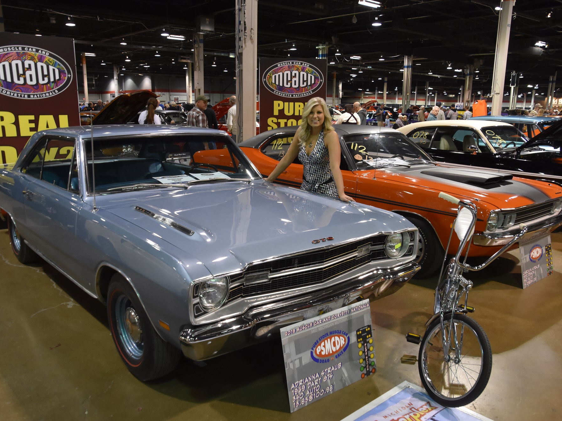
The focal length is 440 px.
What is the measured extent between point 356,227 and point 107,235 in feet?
4.87

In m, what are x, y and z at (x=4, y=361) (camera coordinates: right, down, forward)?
(-1.80, 0.99, 2.83)

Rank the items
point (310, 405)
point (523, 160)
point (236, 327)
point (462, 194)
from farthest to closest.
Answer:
1. point (523, 160)
2. point (462, 194)
3. point (310, 405)
4. point (236, 327)

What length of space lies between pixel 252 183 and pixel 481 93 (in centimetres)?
5995

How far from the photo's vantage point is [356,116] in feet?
25.9

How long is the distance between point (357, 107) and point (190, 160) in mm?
5608

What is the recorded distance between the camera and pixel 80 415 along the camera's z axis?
7.63 feet

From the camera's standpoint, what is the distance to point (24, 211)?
3.75 meters

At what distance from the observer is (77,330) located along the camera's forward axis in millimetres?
3217

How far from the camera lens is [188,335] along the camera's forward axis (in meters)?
1.99

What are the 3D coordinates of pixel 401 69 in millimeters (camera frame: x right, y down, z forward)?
(9151, -10691, 33005)

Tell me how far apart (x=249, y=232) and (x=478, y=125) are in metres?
5.59

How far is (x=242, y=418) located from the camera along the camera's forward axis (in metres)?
2.34

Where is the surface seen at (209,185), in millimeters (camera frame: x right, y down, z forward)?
(-560, -193, 3388)

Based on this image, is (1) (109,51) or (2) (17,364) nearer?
(2) (17,364)

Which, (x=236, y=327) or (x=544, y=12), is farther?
(x=544, y=12)

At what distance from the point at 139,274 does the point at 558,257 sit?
4977mm

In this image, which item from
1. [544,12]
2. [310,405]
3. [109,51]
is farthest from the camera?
[109,51]

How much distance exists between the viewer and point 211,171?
3.62 meters

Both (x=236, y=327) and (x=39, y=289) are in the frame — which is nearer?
(x=236, y=327)

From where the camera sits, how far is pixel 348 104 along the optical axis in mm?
8271

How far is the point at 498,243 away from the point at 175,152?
2.82m

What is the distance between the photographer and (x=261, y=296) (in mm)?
2265
